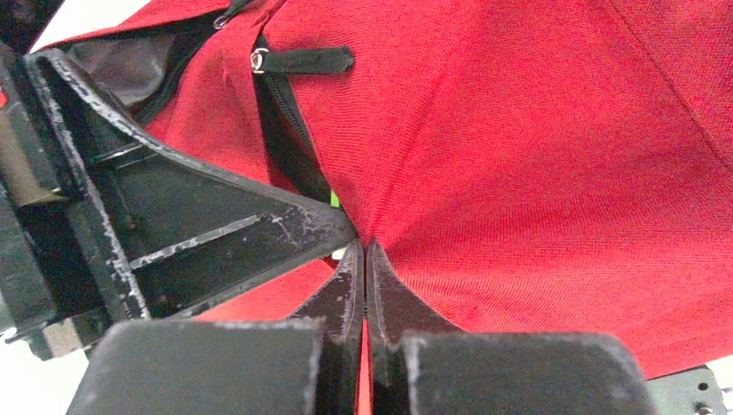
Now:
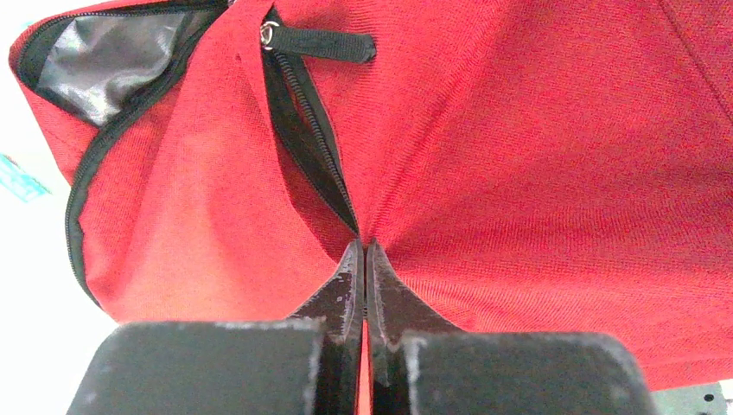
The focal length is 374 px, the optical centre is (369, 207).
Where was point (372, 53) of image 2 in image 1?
[351, 61]
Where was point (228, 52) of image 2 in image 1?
[219, 73]
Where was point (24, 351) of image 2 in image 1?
[35, 367]
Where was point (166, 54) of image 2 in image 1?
[159, 73]
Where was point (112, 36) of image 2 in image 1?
[109, 61]
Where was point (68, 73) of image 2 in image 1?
hidden
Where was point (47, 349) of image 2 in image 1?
[56, 365]
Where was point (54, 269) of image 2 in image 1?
hidden
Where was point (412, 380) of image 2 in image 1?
on the gripper
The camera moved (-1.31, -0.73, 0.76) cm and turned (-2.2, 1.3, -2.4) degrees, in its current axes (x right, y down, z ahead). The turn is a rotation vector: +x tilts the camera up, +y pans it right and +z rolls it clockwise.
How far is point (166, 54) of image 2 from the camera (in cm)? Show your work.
Match in image 1: (159, 73)
Lens distortion: small
Corrected for the turn = (159, 73) rotated by (2.2, -1.3, 2.4) degrees = (151, 46)
Shift in x = 151 − 166 = -15 px
Pixels from centre = 151 − 369 = -218 px
Depth = (focal length × move right − pixels from centre × move ahead) ÷ shift = (374 × (-1.31) − (-218) × 0.76) ÷ (-15) = (-489.94 − (-165.68)) ÷ (-15) = -324.26 ÷ (-15) = 21.6 cm
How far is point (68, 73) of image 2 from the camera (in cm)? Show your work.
Match in image 1: hidden, so can't triangulate
Estimated depth ≈ 19.7 cm
